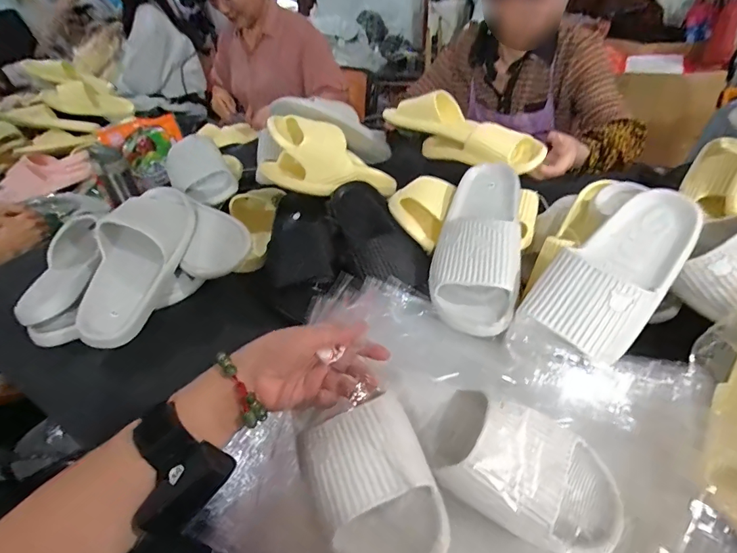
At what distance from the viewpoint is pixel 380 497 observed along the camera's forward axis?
334 millimetres

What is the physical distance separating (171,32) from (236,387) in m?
1.822

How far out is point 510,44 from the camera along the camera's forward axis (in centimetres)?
101.8

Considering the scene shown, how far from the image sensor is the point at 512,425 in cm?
34.8

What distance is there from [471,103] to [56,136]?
1220 mm

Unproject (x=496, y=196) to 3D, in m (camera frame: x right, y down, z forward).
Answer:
(0.180, -0.112, 0.595)

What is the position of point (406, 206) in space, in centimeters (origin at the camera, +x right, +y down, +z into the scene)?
(5.5, -10.1, 61.0)

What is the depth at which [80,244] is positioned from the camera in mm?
725

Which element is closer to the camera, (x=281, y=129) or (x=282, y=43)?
(x=281, y=129)

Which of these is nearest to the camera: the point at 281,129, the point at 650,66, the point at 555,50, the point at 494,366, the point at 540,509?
the point at 540,509

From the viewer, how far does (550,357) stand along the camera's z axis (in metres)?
0.452

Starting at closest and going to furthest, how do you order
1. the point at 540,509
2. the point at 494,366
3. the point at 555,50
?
1. the point at 540,509
2. the point at 494,366
3. the point at 555,50

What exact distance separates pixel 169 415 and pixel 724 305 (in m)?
0.562

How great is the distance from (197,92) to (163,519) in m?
1.910

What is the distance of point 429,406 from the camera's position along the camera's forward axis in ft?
1.436

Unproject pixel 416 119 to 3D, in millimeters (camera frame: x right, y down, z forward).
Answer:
(92, -304, 819)

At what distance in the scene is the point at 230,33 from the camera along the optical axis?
4.620ft

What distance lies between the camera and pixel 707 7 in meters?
2.075

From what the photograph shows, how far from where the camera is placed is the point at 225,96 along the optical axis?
146.3 centimetres

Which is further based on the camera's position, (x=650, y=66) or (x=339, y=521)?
(x=650, y=66)

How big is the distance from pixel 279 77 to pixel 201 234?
1022mm

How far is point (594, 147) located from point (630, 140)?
4.86 inches
